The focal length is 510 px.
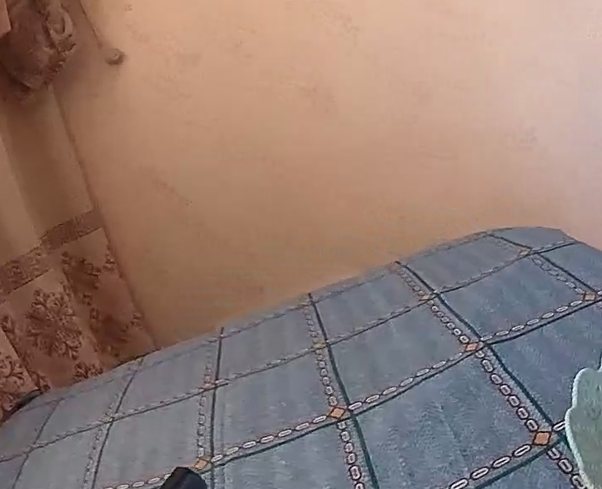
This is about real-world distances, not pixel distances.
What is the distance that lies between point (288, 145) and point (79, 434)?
897 millimetres

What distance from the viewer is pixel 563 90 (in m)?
1.23

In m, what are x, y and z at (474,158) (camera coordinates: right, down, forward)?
(0.446, -0.235, 1.279)

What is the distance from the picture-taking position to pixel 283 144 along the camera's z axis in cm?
125.8

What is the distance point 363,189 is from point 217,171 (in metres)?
0.37

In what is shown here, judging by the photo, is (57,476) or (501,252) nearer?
(57,476)

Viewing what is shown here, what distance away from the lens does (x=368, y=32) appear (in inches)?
47.05

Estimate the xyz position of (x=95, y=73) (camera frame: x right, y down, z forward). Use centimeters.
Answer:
(-53.9, -44.3, 118.9)

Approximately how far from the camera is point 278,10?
3.853ft

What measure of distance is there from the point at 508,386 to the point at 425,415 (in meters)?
0.07

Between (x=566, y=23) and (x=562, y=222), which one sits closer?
(x=566, y=23)

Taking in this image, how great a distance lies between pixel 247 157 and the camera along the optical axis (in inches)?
49.70

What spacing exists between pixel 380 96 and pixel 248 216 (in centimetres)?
44.5

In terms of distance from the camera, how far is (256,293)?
134.9 cm

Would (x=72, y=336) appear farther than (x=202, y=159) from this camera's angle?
No

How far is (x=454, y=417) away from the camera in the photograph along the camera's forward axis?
0.34 m

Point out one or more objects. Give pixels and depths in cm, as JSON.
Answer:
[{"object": "bed", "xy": [335, 440], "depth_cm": 37.5}]

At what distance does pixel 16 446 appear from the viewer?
537mm
